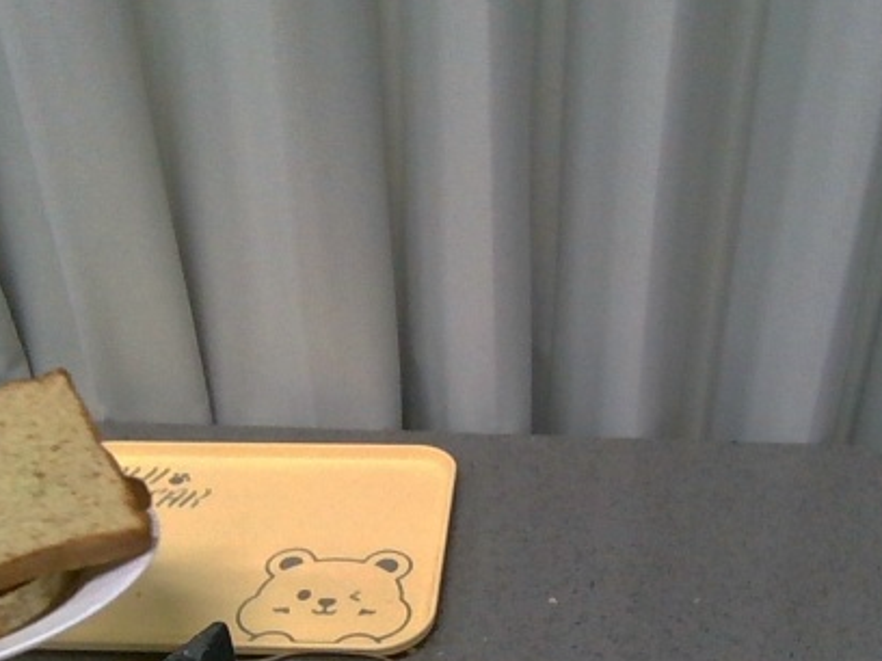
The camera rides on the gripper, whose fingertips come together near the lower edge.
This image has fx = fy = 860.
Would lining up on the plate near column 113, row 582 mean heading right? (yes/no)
no
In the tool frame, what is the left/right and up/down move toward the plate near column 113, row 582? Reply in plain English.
To center the plate near column 113, row 582 on the tool axis, the gripper moves 16.7 centimeters to the left and 15.2 centimeters down.
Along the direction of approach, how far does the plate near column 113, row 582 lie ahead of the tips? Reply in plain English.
In the pointing direction, the distance still to close between the jaws and the plate near column 113, row 582 is 20.2 centimeters.
